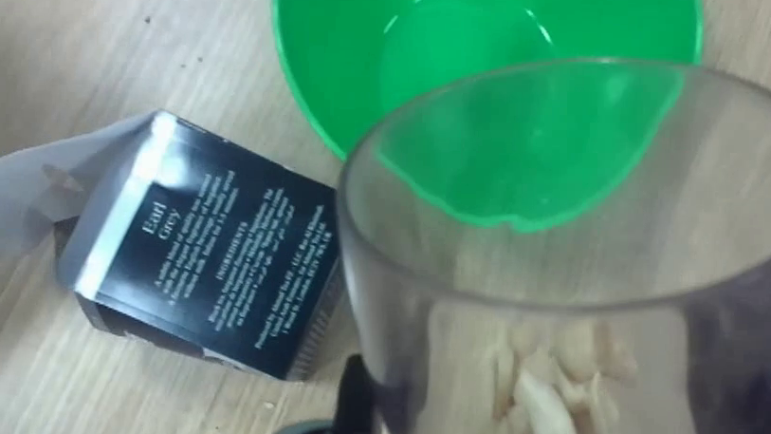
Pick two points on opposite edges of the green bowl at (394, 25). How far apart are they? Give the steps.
Actual span ≈ 15.4 cm
Opposite edges: (280, 56), (699, 56)
Apparent span = 699 − 280 = 419 px
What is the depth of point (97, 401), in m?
0.298
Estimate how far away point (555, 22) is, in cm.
31.0
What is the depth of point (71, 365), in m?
0.299
